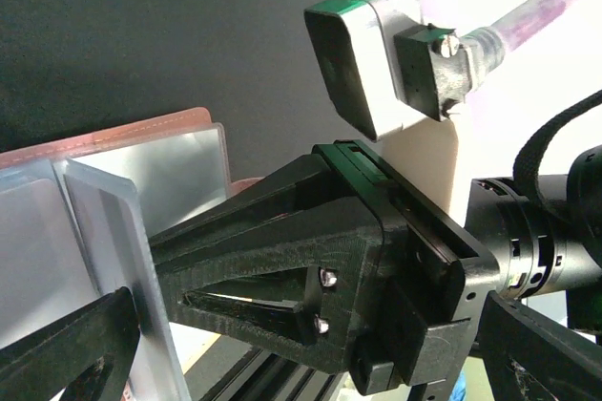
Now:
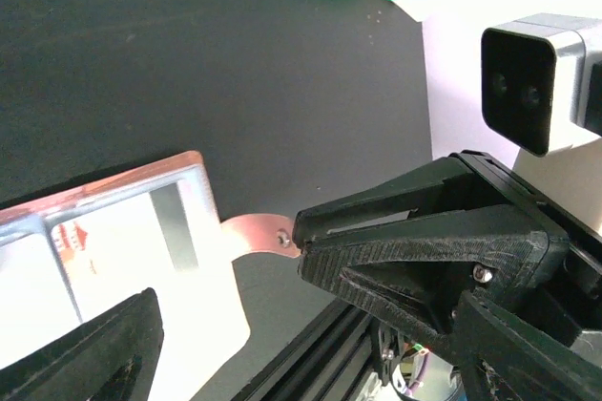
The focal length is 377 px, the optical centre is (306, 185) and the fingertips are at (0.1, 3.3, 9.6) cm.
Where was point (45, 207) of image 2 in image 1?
[53, 152]
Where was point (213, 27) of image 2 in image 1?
out of view
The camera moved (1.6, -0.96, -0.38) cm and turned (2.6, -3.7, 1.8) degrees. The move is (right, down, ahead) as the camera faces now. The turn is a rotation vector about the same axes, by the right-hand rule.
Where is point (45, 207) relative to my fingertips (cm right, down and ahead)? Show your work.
In image 1: (53, 152)
Lens distortion: small
With the camera's turn undone = (53, 152) rotated by (-2.6, 3.7, -1.8) degrees = (87, 177)
Disparity in x = 87 − 45 = 42 px
Pixels from centre = 87 − 306 = -219 px
Depth = (focal length × move right − pixels from centre × move ahead) / disparity = (377 × 1.6 − (-219) × (-0.38)) / 42 = (603.2 − 83.22) / 42 = 519.98 / 42 = 12.4 cm
Right of the camera = (x − centre x) × depth / focal length = (45 − 306) × 12.4 / 377 = -8.6 cm
Down from the camera = (y − centre y) × depth / focal length = (207 − 185) × 12.4 / 377 = 0.7 cm
From the fingertips = (right, down, depth) − fingertips = (-8.6, 0.7, 12.4) − (0.1, 3.3, 9.6) = (-8.7, -2.6, 2.8) cm
Between the fingers? no
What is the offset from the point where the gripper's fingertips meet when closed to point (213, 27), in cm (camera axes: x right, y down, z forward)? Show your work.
In image 1: out of view, so can't triangulate
Estimated depth ≈ 19.5 cm
Right of the camera ≈ -4.9 cm
Down from the camera ≈ -8.3 cm
From the fingertips = (right, down, depth) − fingertips = (-4.9, -8.3, 19.5) − (0.1, 3.3, 9.6) = (-5.0, -11.6, 9.9) cm
Between the fingers? no
